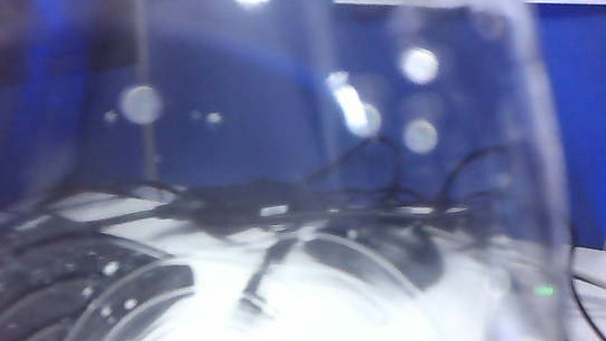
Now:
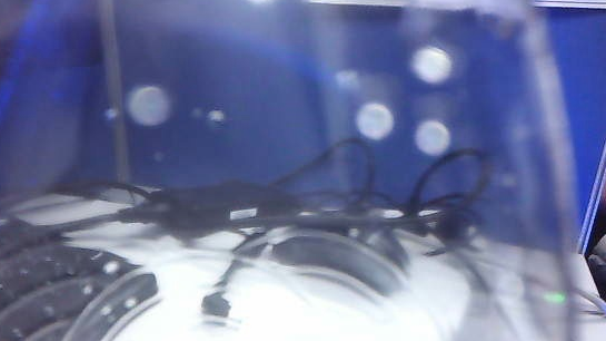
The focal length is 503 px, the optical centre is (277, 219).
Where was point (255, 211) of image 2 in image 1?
[284, 207]
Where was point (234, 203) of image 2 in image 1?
[260, 200]
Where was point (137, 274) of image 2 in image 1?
[176, 268]
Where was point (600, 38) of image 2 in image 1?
out of view
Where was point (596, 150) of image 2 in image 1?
out of view
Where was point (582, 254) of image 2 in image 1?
out of view
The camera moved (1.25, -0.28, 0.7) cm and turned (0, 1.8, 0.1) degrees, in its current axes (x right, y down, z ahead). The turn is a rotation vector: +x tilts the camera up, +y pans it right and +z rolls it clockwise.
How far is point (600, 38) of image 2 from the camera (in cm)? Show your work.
Match in image 1: out of view, so can't triangulate
Estimated depth: about 45.6 cm
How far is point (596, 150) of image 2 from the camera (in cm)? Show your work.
Match in image 1: out of view, so can't triangulate
Estimated depth: about 48.3 cm
